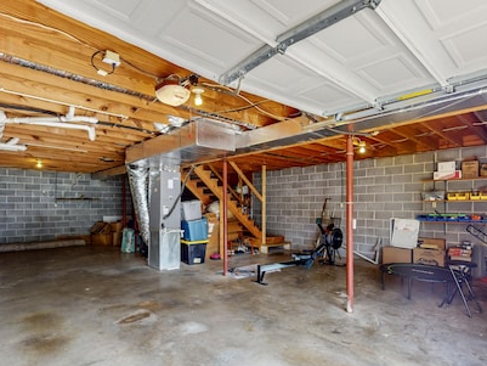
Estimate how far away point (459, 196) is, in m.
4.834
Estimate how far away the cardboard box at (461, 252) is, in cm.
485.9
